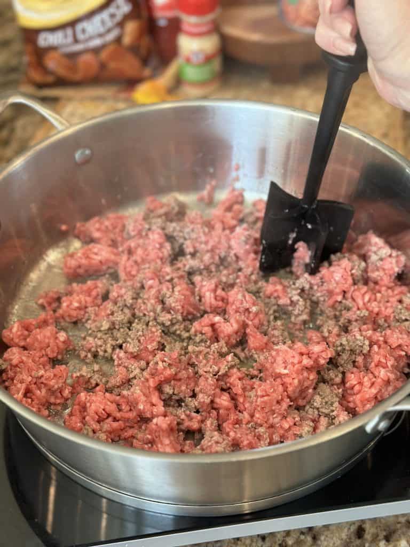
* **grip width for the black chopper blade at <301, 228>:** 72 mm
